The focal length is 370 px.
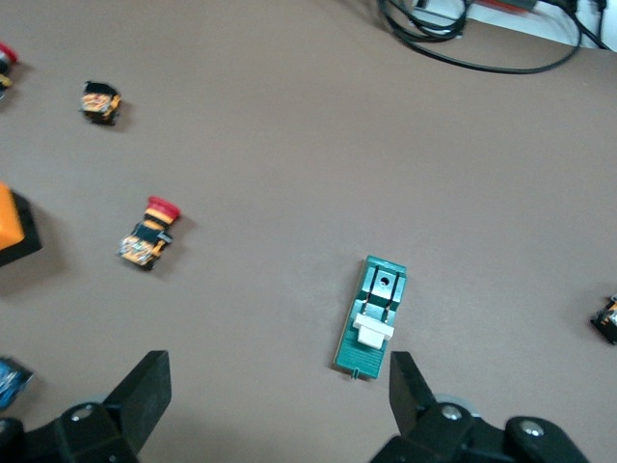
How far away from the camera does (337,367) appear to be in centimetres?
38.5

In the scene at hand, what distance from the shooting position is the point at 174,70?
0.498 m

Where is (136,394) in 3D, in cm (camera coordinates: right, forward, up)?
(-5.7, 12.1, -5.1)

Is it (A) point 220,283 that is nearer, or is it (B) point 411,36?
(A) point 220,283

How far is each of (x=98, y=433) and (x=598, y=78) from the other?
2.172 feet

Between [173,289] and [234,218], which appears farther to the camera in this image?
[234,218]

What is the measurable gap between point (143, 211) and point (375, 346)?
30.0cm

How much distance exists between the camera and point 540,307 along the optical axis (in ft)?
1.338

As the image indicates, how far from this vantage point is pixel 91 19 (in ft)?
1.711

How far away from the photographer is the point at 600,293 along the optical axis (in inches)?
16.28

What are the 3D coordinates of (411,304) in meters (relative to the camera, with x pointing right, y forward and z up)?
(0.109, 0.407, -0.074)

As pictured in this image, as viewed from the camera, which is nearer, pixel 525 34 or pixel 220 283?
pixel 220 283

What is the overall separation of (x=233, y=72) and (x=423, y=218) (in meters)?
0.314

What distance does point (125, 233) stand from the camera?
0.425m

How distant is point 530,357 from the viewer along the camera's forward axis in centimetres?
39.0

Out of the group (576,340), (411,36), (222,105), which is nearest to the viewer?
(576,340)

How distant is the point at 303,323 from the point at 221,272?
0.349ft

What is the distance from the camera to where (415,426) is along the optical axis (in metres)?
0.102

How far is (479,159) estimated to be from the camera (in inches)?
18.28

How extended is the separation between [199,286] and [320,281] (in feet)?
0.437

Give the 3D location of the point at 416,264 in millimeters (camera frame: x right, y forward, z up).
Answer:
(119, 421, -32)

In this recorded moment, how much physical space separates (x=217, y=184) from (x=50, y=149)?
0.214 metres

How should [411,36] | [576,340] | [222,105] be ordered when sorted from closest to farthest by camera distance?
[576,340]
[222,105]
[411,36]
